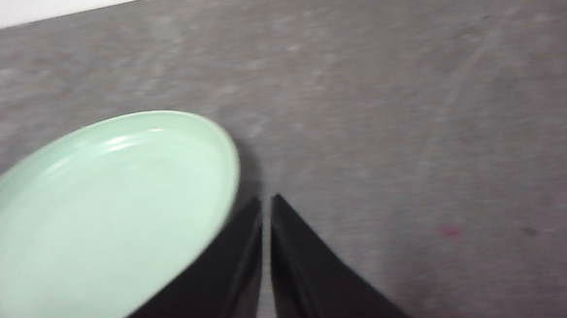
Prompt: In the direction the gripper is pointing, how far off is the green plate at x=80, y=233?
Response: approx. 15 cm

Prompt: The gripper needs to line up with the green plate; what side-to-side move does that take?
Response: left by 13 cm

